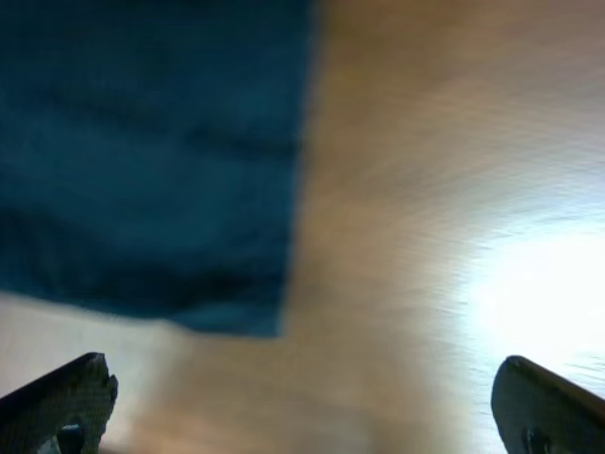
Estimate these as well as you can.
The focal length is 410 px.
Relative to the hand, does the dark blue garment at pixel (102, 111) fall on the left or right? From what I can see, left.
What forward distance along the tool axis separates the fingertips from the dark blue garment in cm? Estimated 8.6cm.
Find how much the dark blue garment is above or below the end effector axis, per the wrist camera. [cm] Approximately 4.6cm up.
